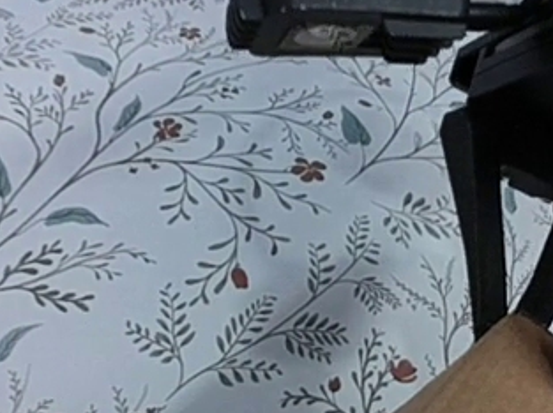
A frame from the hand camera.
Which one is more in the foreground, the spot at (205, 226) or the spot at (532, 60)? Tell me briefly. The spot at (532, 60), I think.
At what distance from the camera does the spot at (27, 406) appear? No need to be exact. Tell me briefly. That's 197 millimetres.
Find which of the spot at (398, 316) and the spot at (89, 362) lies farther from the camera. Tell me briefly. The more distant is the spot at (398, 316).
Depth to the spot at (131, 136), please. No need to be exact. Tell me briefly. About 295 millimetres.
Camera distance of the spot at (518, 295)? No need to be exact. Tell me briefly. 288 millimetres or so.
How distant is the spot at (131, 136) from the spot at (89, 362)? No need to be exact. Tell me briefly. I'd say 122 millimetres.
